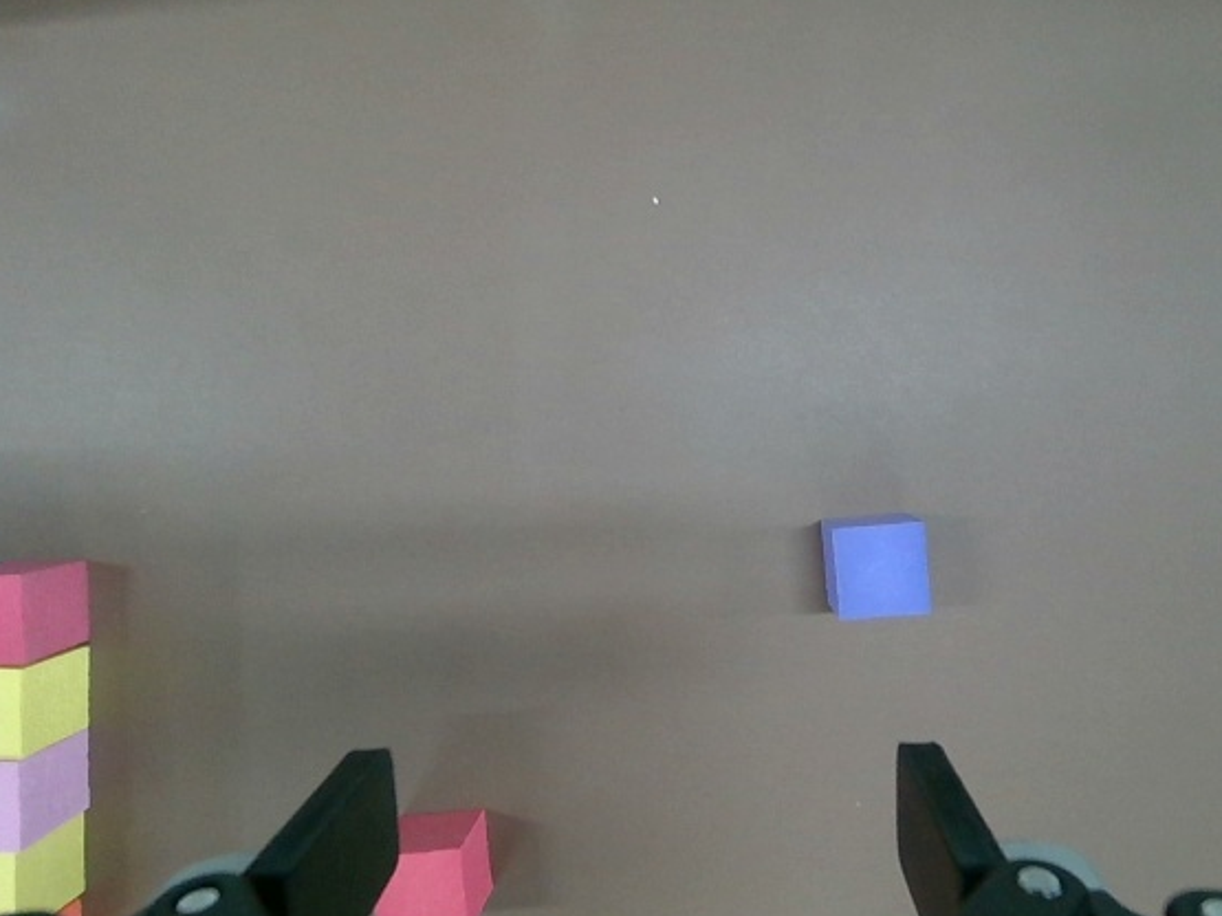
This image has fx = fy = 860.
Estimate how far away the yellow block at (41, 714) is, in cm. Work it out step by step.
Actual size ~ 5.9 cm
Opposite edges: (41, 661), (41, 747)
Size in pixels = 747 - 661 = 86 px
Depth = focal length * actual size / size in pixels = 860 * 5.9 / 86 = 59.0 cm
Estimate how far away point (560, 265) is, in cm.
60.1
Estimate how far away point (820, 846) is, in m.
0.61
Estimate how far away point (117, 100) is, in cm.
60.1
